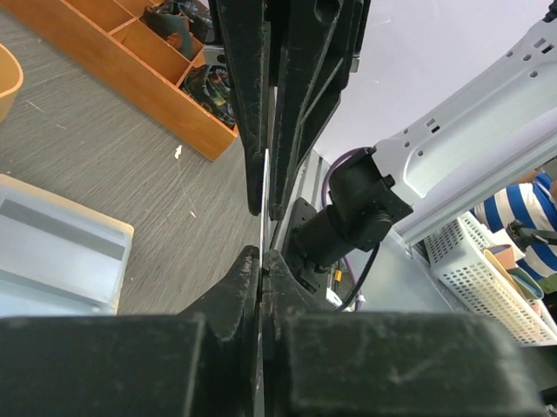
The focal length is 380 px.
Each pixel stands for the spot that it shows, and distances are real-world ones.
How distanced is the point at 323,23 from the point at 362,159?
0.291 meters

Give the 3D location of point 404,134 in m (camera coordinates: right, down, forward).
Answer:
(0.129, -0.077, 0.392)

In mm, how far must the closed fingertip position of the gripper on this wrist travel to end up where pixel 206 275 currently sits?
210

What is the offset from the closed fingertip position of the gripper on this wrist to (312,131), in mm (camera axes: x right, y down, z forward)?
(24, -56, 31)

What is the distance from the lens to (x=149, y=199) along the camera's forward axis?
352mm

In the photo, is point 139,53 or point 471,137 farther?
point 139,53

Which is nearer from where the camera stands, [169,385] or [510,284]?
[169,385]

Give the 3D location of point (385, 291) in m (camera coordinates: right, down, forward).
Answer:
(0.165, 0.129, 0.587)

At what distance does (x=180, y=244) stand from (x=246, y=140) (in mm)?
223

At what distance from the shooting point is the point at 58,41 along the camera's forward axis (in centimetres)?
38.2

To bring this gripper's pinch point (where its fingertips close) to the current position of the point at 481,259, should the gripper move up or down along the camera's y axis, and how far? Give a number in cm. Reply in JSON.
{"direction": "down", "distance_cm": 7.5}

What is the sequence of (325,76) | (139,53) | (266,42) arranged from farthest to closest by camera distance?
(139,53), (325,76), (266,42)

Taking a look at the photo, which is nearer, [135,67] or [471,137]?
[471,137]

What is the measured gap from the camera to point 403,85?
25.89 inches

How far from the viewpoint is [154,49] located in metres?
0.458

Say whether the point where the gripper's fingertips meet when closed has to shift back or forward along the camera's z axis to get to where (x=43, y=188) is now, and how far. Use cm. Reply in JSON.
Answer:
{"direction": "forward", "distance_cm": 13.1}

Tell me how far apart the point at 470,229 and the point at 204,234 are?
2.157ft

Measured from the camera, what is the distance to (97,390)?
0.030m

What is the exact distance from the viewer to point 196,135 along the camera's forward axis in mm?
444

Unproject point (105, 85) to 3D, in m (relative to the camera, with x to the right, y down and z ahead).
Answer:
(-0.191, -0.136, 0.408)

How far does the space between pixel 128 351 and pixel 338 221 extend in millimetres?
416

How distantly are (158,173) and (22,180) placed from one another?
13.3cm

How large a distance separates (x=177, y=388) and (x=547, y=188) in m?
1.703

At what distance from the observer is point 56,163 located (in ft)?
0.987

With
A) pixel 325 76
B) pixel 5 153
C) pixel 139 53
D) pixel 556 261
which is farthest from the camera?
pixel 556 261

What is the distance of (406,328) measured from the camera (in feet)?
0.111

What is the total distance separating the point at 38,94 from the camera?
333mm
